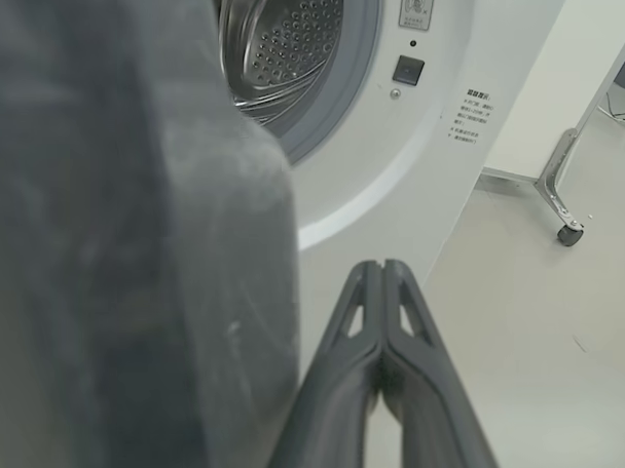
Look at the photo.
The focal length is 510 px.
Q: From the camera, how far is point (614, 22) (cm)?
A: About 98.9 cm
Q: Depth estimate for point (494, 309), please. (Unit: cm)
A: About 92.6 cm
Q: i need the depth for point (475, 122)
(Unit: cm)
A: About 39.7 cm
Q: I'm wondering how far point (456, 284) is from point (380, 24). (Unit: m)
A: About 0.684 m
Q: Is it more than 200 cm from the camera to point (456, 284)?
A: No
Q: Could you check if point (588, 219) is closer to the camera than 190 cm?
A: Yes
